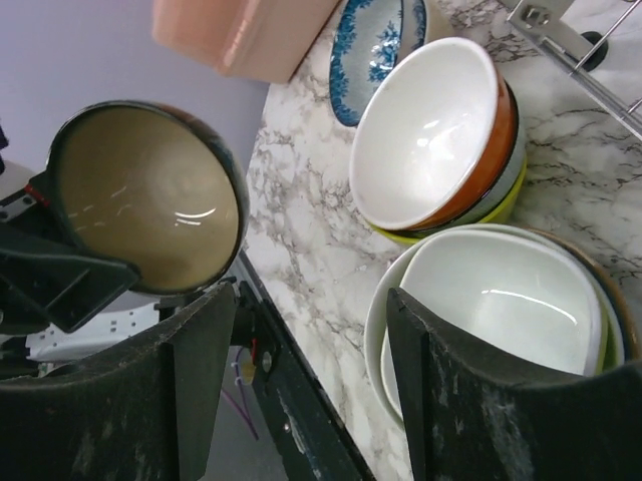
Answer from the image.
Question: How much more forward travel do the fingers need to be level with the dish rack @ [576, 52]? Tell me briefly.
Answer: Approximately 14.2 cm.

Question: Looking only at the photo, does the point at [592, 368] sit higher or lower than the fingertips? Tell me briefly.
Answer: In the photo, the point at [592, 368] appears lower than the fingertips.

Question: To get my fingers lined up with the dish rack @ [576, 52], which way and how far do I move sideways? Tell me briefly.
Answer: Something like 14.9 cm right.

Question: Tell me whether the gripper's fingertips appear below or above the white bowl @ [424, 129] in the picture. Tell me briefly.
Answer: In the picture, the gripper's fingertips are below the white bowl @ [424, 129].

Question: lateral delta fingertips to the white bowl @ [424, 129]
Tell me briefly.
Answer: Estimate: 7.8 cm right.

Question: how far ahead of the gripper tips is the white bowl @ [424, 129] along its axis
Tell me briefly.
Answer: Estimated 15.9 cm.

